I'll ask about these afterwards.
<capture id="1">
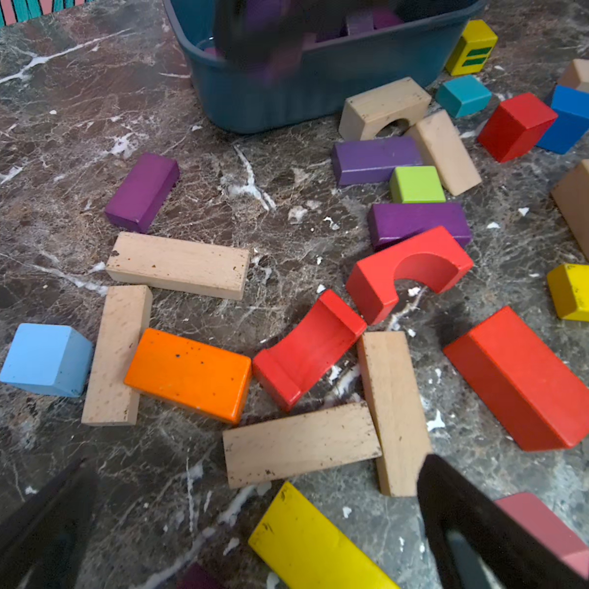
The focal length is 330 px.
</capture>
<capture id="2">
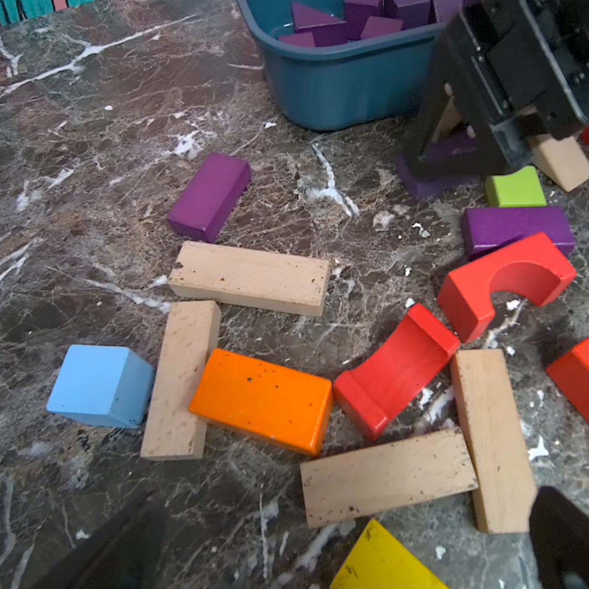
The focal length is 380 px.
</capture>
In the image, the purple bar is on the left.
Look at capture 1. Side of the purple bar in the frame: left.
